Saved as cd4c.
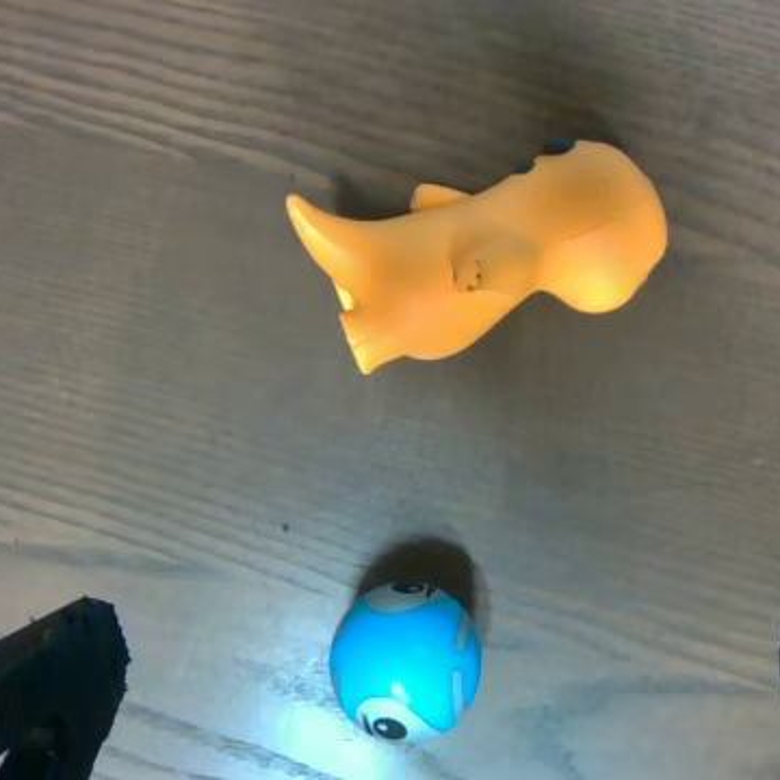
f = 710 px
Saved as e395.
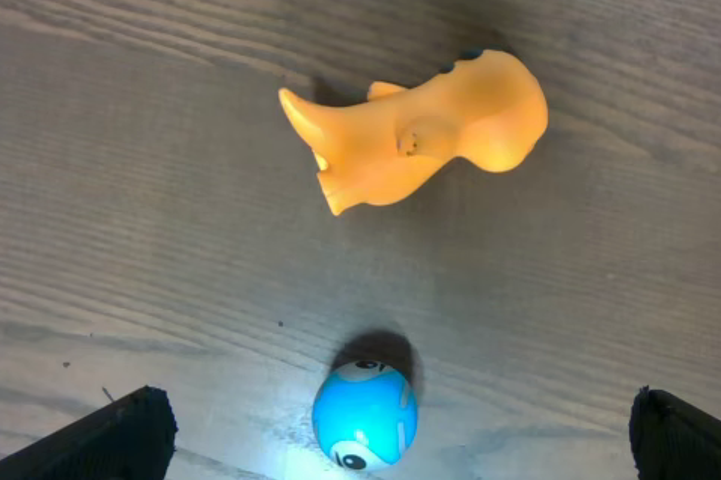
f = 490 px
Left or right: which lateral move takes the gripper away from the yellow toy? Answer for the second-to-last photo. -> Left.
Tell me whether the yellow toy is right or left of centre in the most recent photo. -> Right.
